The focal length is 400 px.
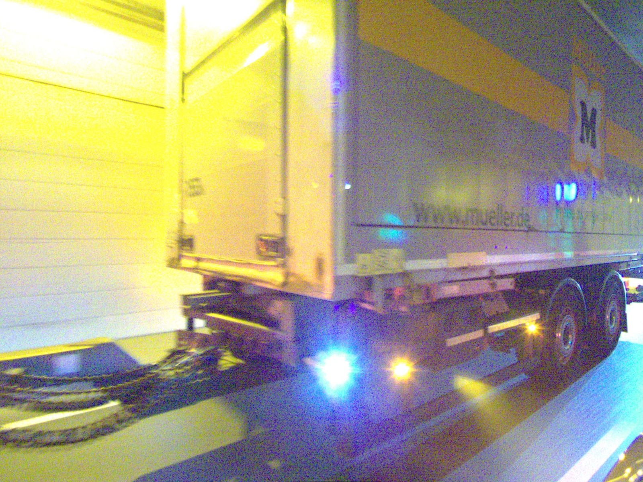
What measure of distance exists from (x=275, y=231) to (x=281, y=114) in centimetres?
66

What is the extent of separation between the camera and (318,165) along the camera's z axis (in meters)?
2.05

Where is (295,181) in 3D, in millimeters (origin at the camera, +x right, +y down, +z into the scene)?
(-143, -313, 2175)

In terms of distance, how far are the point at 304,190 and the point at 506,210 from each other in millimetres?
1773

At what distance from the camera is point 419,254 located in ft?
7.87

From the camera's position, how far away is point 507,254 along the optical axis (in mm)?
2977

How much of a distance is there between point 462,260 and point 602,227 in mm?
2913

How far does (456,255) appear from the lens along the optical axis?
8.74 ft

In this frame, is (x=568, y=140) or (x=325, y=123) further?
(x=568, y=140)

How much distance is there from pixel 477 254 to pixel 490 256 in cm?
9

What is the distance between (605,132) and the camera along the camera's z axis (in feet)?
14.9

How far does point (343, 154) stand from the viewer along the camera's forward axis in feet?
6.94

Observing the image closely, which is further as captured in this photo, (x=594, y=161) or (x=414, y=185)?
(x=594, y=161)

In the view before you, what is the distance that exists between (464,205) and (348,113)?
1.19 m

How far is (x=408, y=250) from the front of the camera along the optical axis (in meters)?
2.37

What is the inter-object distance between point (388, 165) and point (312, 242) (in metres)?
0.56

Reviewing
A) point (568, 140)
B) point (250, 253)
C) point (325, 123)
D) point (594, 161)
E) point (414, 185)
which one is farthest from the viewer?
point (594, 161)

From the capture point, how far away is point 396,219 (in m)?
2.31

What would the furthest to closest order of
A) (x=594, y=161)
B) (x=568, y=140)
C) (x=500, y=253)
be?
(x=594, y=161) > (x=568, y=140) > (x=500, y=253)

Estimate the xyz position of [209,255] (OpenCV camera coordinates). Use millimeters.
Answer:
(-849, 104, 3068)

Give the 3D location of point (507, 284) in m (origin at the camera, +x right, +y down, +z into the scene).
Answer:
(1.85, 0.42, 3.93)

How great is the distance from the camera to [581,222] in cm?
409

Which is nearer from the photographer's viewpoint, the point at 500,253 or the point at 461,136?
the point at 461,136
